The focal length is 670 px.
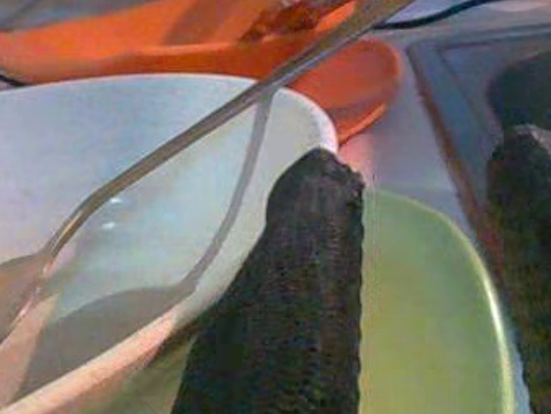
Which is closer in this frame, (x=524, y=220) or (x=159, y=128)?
(x=524, y=220)

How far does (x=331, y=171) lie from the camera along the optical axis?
93 millimetres

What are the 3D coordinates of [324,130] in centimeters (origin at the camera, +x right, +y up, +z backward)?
(1.1, 1.6, -14.1)

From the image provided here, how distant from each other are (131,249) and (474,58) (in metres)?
0.301

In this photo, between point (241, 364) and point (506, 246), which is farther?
point (506, 246)

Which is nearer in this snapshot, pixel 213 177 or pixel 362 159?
pixel 213 177

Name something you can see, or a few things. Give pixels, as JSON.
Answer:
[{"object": "green plate", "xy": [421, 349]}]

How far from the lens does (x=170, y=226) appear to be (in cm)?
18.4

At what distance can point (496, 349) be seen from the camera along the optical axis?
0.148m

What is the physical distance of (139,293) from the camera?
181 mm

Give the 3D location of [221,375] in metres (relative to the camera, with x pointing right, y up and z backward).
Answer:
(-0.005, -0.016, -0.066)

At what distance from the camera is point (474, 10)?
0.499 metres

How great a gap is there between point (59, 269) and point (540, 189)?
5.77 inches

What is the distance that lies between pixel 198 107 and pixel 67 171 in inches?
1.69

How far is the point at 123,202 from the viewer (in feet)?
0.636

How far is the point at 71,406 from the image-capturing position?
0.085 m

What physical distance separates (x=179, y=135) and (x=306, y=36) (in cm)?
12.9

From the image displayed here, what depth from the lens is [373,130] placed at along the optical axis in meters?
0.338
